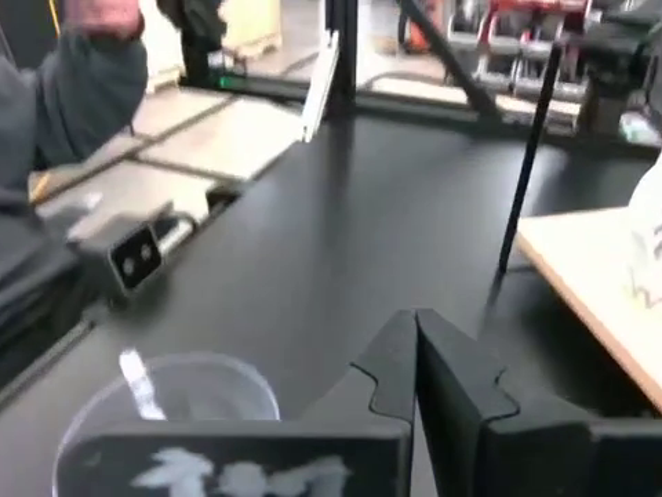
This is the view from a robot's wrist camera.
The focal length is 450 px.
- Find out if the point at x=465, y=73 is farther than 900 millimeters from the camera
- nope
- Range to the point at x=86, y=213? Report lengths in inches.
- 36.0 inches
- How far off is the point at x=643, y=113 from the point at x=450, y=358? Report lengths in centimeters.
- 66.4 centimeters
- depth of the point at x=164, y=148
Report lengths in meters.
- 2.595 meters
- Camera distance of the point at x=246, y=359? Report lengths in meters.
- 0.297 meters
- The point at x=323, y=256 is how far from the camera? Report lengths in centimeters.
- 38.4 centimeters
